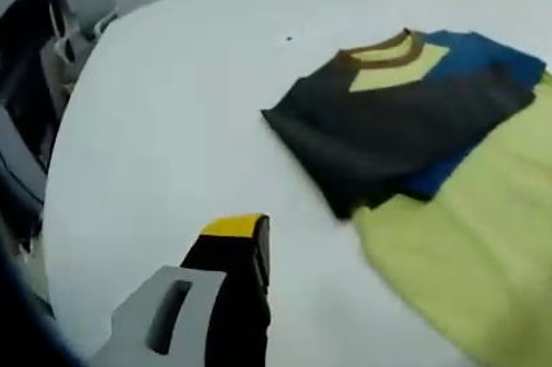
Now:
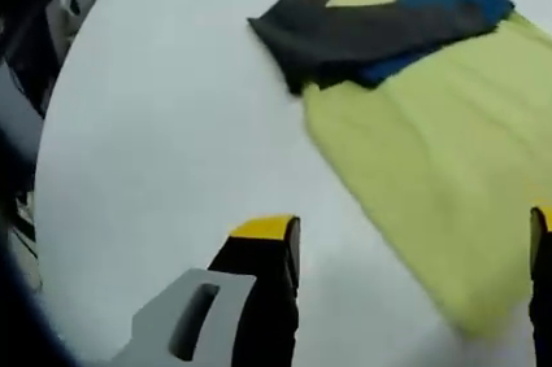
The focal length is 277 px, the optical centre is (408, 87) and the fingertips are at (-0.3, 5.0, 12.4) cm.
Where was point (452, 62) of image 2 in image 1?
[500, 151]
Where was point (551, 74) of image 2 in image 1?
out of view
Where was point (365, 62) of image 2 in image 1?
[414, 171]
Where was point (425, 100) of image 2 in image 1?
[484, 206]
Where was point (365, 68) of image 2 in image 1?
[415, 176]
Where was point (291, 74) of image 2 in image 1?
[332, 193]
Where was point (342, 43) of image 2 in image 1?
[380, 144]
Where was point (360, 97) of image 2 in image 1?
[417, 215]
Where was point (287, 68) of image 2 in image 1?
[326, 185]
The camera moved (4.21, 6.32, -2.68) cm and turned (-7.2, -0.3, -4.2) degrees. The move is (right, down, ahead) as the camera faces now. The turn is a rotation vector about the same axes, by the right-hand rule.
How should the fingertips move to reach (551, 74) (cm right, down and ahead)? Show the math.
Same point in image 1: out of view, so can't triangulate
Estimated depth ≈ 30.3 cm
Right of the camera ≈ 17.3 cm
Down from the camera ≈ -1.6 cm
Offset = (right, down, depth) - fingertips = (17.3, -1.6, 30.3) - (-0.3, 5.0, 12.4) = (17.6, -6.6, 17.9) cm
Between the fingers? no
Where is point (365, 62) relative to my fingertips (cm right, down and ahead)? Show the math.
Same point in image 1: (414, 171)
Lens distortion: small
Corrected for the turn = (414, 171) rotated by (7.2, 0.3, 4.2) degrees = (411, 134)
Parallax in y = 134 - 62 = 72 px
Pixels from centre = 134 - 87 = 47 px
Depth = (focal length × move down - pixels from centre × move ahead) / parallax = (277 × 6.32 - 47 × (-2.68)) / 72 = (1750.64 - (-125.96)) / 72 = 1876.6 / 72 = 26.1 cm
Right of the camera = (x - centre x) × depth / focal length = (365 - 408) × 26.1 / 277 = -4.1 cm
Down from the camera = (y - centre y) × depth / focal length = (62 - 87) × 26.1 / 277 = -2.4 cm
Offset = (right, down, depth) - fingertips = (-4.1, -2.4, 26.1) - (-0.3, 5.0, 12.4) = (-3.8, -7.4, 13.7) cm
Between the fingers? no
